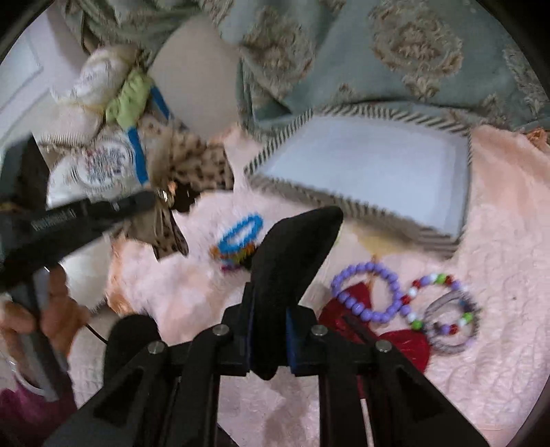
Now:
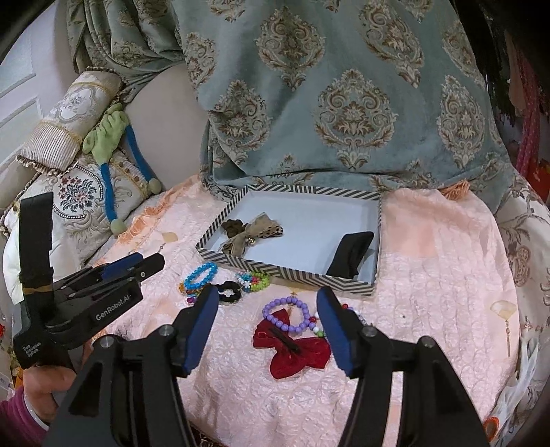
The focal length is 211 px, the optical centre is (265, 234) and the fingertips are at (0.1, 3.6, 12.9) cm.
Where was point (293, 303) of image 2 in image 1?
[376, 272]
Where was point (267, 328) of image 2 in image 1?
[339, 315]
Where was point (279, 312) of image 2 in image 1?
[356, 288]
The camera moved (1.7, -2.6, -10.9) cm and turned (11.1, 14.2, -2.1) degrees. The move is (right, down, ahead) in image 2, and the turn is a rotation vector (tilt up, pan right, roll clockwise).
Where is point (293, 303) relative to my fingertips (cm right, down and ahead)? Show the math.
Same point in image 1: (376, 272)
Lens distortion: too large to triangulate
Depth by eye ≈ 29.8 cm
Right of the camera ≈ 4.1 cm
Down from the camera ≈ 10.1 cm
From the fingertips = (right, down, depth) − fingertips = (4.1, 10.1, 29.8) − (0.1, 3.6, 12.9) = (4.0, 6.5, 16.9) cm
Between the fingers? no
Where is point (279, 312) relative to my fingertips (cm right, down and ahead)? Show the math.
Same point in image 1: (356, 288)
Lens distortion: too large to triangulate
Depth by eye ≈ 28.5 cm
Right of the camera ≈ 2.0 cm
Down from the camera ≈ 11.1 cm
From the fingertips = (right, down, depth) − fingertips = (2.0, 11.1, 28.5) − (0.1, 3.6, 12.9) = (1.9, 7.5, 15.6) cm
Between the fingers? no
